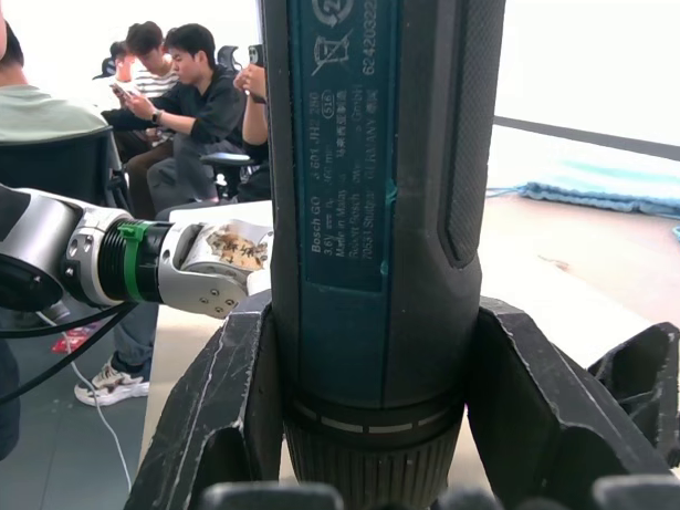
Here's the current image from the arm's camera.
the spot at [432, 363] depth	0.072 metres
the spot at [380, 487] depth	0.081 metres
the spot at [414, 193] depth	0.061 metres
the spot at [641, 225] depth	0.543 metres
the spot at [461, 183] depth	0.063 metres
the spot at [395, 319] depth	0.067 metres
